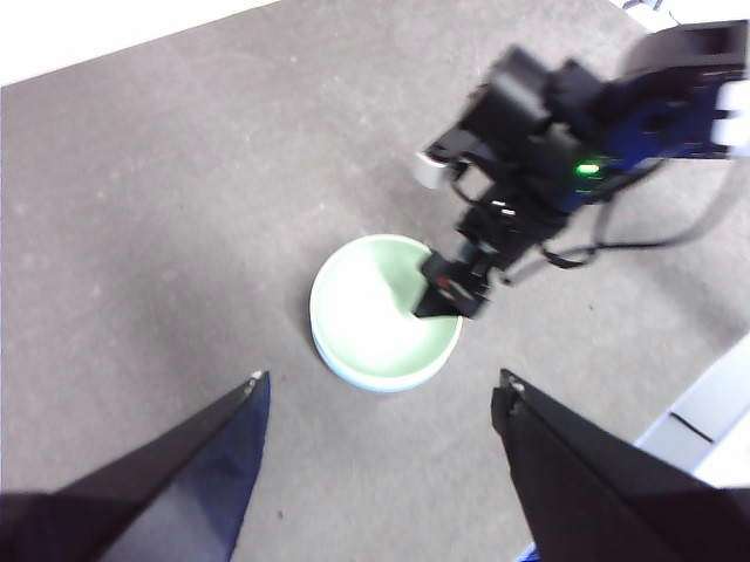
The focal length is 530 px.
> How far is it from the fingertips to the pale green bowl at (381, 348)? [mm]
Roughly 396 mm.
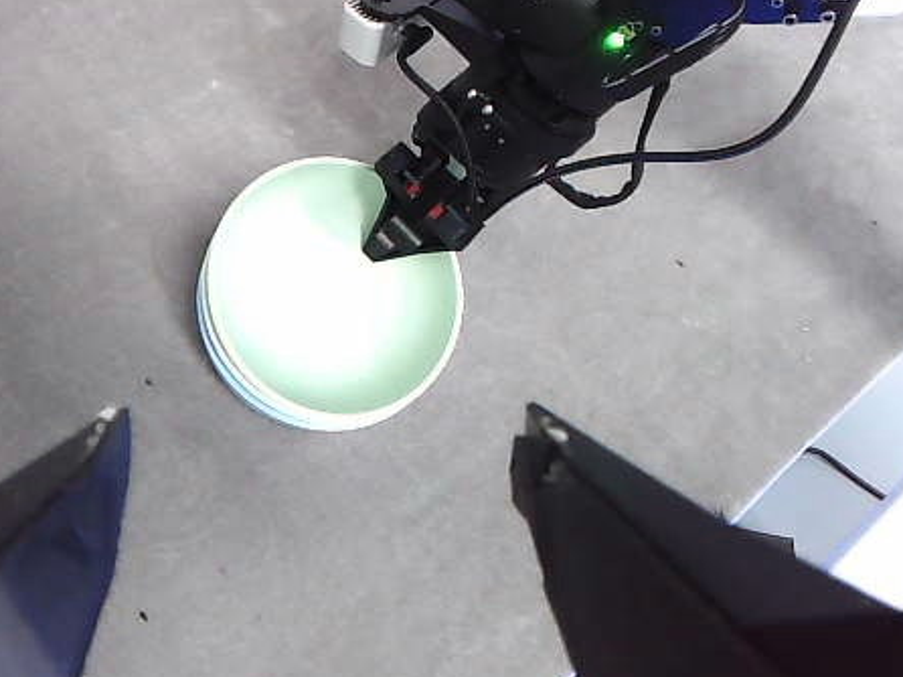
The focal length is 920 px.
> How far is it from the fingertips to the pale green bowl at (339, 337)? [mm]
Roughly 383 mm.
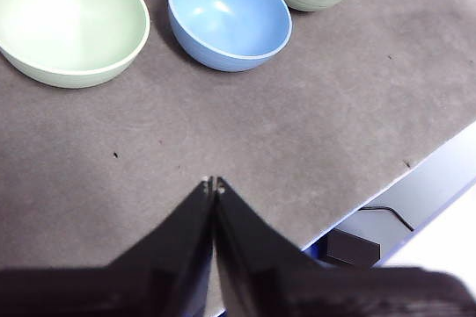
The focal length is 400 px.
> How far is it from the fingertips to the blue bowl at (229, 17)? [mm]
Roughly 369 mm.
